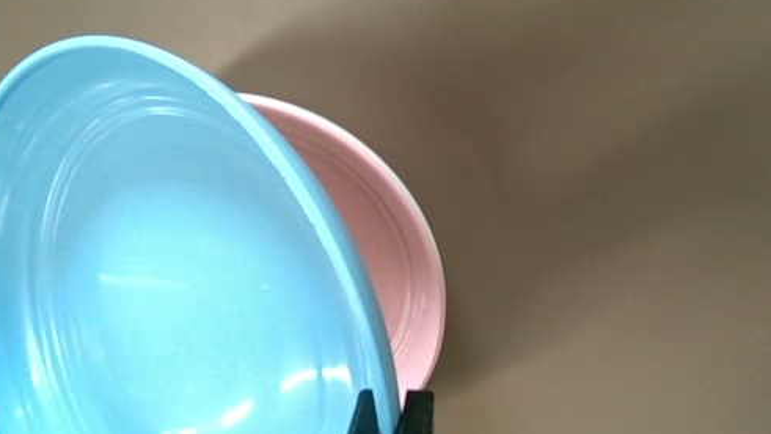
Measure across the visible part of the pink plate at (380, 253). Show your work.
Actual size ~ 13.1 cm
Edge pixels: (308, 111), (437, 356)
Size in the image = sqrt((437 - 308)**2 + (356 - 111)**2) = 277 px
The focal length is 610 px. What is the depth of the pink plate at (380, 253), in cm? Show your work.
Distance = focal length * actual size / size in the image = 610 * 13.1 / 277 = 28.8 cm
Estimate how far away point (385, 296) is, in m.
0.309
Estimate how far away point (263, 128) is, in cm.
13.8
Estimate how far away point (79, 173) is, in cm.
16.8
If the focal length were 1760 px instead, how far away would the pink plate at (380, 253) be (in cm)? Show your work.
Distance = focal length * actual size / size in the image = 1760 * 13.1 / 277 = 83.2 cm
